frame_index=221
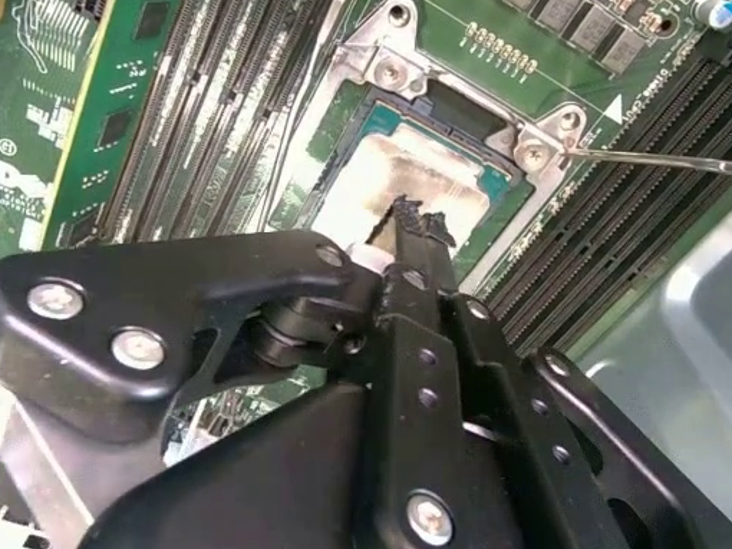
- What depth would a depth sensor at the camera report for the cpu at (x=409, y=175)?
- I'd estimate 16.2 cm.
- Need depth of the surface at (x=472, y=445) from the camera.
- 8.9 cm from the camera.
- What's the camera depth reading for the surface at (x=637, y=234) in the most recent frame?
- Depth: 17.8 cm.
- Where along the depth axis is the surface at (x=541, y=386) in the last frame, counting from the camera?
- Roughly 10.4 cm.
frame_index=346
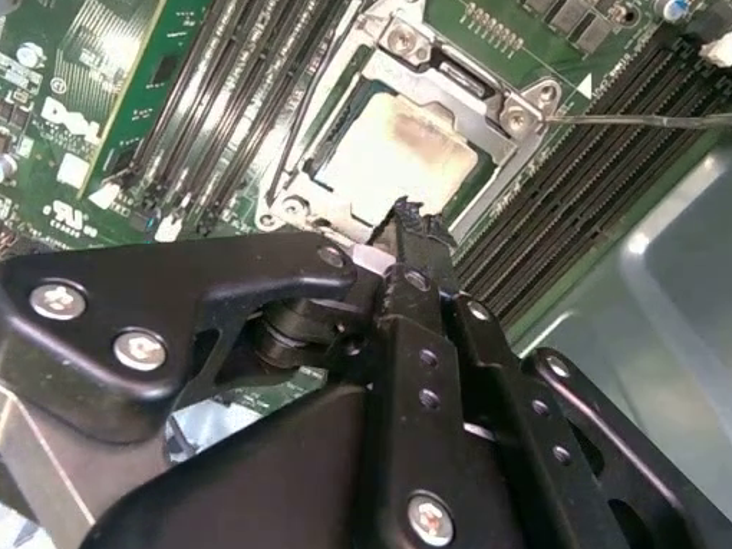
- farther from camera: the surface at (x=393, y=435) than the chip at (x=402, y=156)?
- no
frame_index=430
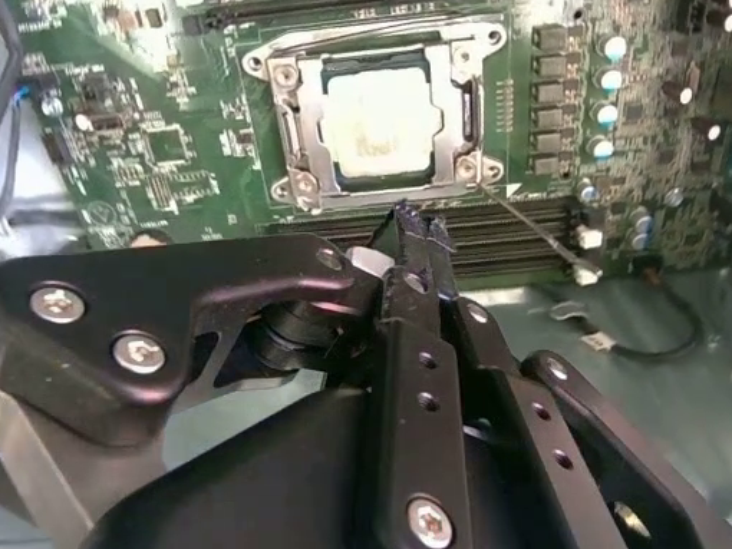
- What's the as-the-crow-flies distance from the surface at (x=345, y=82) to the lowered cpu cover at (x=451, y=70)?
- That's roughly 4.2 cm.
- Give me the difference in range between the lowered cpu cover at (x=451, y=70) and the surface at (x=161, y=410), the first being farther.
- 15.4 cm more distance.
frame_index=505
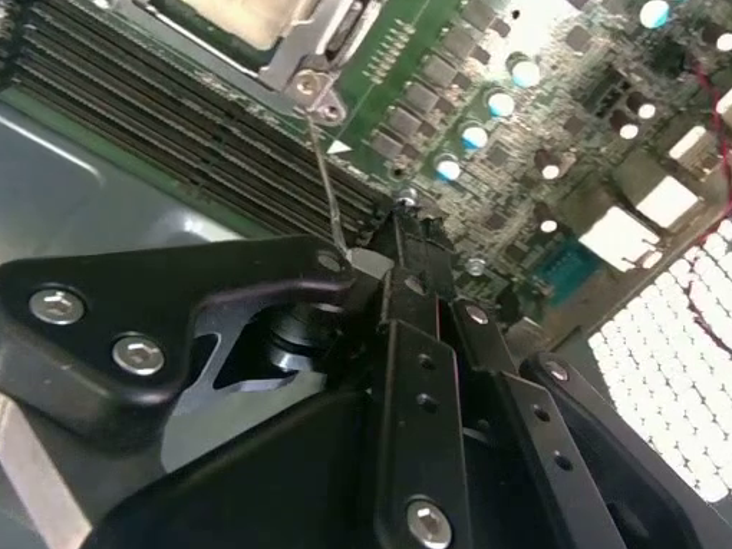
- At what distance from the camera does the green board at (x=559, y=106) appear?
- Looks like 19.6 cm.
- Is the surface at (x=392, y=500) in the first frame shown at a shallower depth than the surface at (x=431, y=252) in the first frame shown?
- yes
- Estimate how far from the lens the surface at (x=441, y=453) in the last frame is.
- 7.3 cm.
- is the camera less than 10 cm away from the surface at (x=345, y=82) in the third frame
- no
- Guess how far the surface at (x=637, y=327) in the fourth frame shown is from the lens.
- Approximately 18.7 cm.
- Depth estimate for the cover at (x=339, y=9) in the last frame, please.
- I'd estimate 17.7 cm.
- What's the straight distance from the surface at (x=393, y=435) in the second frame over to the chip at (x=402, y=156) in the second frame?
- About 13.7 cm.
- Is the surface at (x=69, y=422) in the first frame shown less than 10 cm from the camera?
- yes
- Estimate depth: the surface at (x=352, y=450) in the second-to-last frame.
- The depth is 7.5 cm.
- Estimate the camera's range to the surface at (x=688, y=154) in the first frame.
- The surface at (x=688, y=154) in the first frame sits about 16.5 cm away.
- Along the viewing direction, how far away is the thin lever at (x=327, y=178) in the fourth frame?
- I'd say 21.0 cm.
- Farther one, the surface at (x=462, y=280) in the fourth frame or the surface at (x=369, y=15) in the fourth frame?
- My answer is the surface at (x=462, y=280) in the fourth frame.
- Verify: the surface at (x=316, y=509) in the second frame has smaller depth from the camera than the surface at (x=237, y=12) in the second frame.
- yes
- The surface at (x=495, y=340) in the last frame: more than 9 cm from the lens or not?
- yes
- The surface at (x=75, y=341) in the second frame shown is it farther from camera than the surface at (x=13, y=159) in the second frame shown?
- no
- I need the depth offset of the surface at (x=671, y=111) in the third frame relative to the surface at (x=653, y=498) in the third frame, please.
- The gap is 14.1 cm.
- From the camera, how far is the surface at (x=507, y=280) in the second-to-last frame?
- Its depth is about 27.9 cm.
